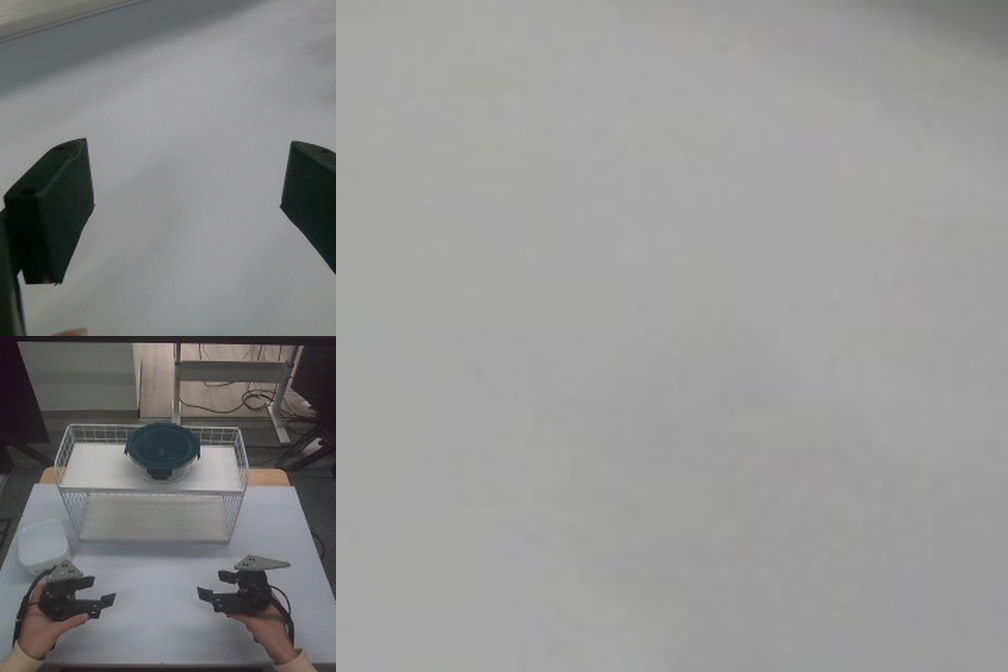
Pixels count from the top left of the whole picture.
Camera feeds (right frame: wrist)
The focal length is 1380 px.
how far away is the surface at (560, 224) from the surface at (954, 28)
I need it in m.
Estimated: 0.079 m.
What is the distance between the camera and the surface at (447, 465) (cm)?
Estimated at 22.5 cm.
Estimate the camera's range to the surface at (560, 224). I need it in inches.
9.7 in from the camera.
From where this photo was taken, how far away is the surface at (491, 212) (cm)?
About 25.3 cm from the camera.
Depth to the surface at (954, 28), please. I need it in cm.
It's 24.8 cm away.
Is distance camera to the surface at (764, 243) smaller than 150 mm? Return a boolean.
False
